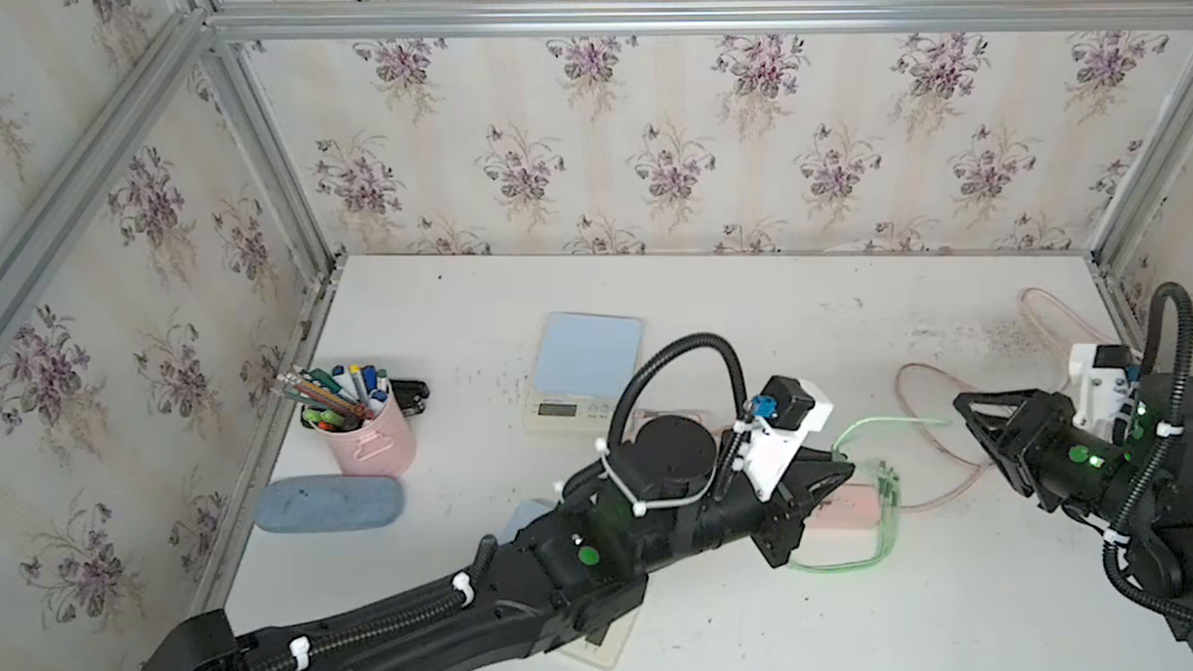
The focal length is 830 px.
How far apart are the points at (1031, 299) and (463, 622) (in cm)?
93.8
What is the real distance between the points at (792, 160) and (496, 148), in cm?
40.5
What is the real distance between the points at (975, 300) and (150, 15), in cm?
106.4
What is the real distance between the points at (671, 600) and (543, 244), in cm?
57.6
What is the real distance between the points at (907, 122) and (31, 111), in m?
0.947
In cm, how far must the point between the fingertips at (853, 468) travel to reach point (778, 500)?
10.8
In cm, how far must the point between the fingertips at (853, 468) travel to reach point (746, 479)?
11.2
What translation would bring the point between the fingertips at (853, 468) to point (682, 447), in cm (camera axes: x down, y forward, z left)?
-3.6, -13.7, 14.1
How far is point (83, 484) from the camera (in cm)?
79.0
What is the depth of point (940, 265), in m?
1.234
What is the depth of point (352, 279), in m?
1.196
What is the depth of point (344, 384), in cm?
93.8
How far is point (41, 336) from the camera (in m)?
0.741
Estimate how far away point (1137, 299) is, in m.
1.219
